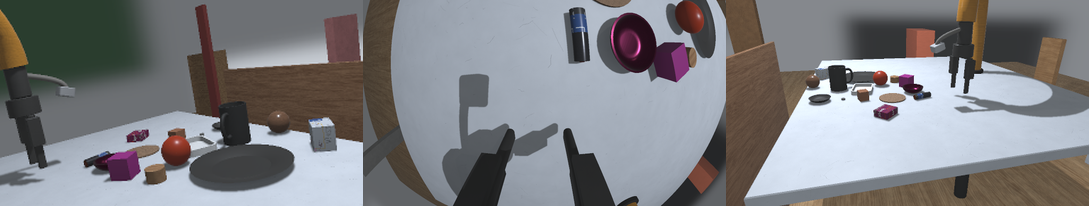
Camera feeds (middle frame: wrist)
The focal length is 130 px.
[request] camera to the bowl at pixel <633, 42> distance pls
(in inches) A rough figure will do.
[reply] 6 in
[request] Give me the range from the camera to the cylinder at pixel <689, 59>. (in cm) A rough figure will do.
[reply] 14 cm
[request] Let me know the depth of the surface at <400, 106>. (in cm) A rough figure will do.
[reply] 19 cm
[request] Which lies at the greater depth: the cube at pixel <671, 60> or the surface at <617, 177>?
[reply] the surface at <617, 177>
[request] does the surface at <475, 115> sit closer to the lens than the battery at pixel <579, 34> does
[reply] nope
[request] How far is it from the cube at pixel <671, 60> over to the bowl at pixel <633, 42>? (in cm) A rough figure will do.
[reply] 7 cm
